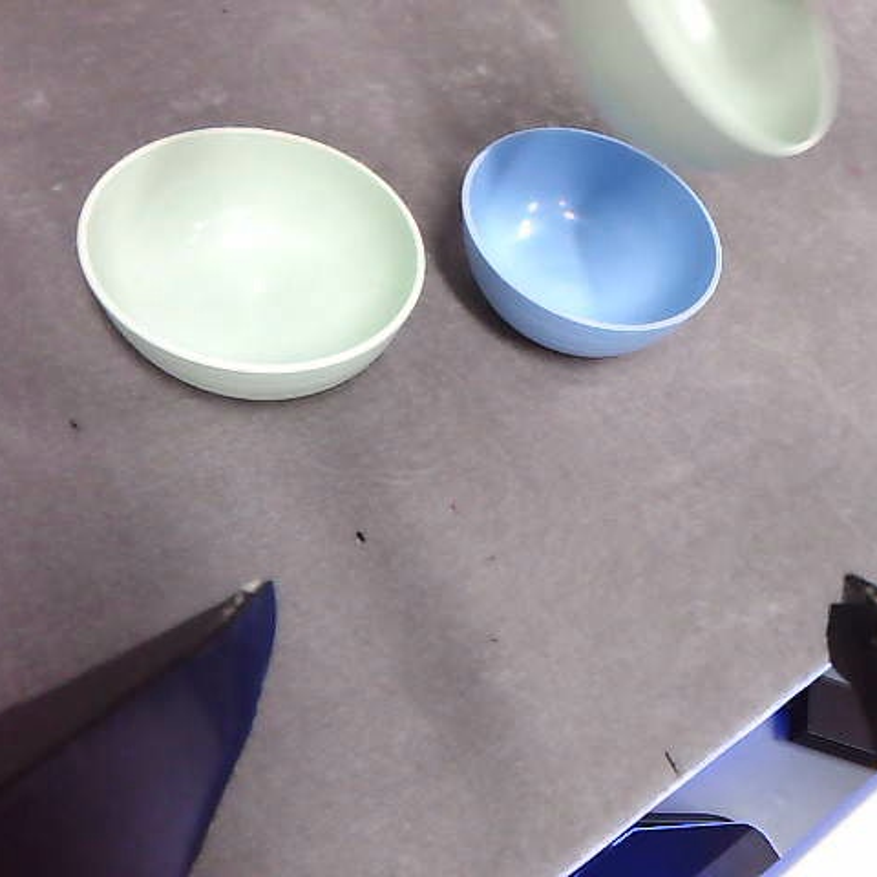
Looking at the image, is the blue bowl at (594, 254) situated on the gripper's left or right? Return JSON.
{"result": "right"}
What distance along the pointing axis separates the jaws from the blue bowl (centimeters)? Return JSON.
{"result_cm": 36.3}
